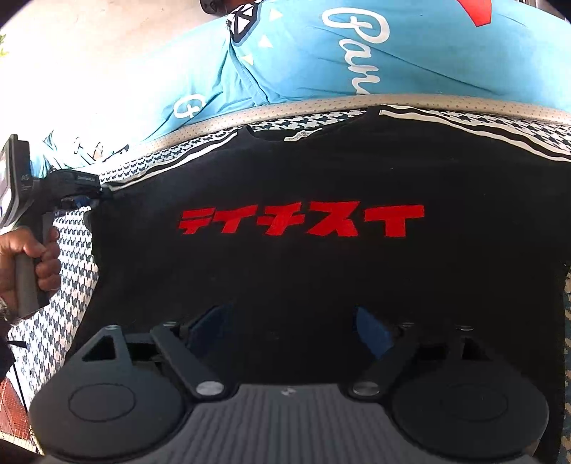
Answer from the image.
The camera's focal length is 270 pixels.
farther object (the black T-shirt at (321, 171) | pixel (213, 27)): Pixel (213, 27)
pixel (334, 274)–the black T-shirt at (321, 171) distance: 10.1 centimeters
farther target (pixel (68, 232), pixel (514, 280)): Pixel (68, 232)
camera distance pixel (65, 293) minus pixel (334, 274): 10.2 centimeters
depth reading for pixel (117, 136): 45.7 centimeters
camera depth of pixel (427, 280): 14.8 centimeters
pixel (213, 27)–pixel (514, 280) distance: 46.2 centimeters
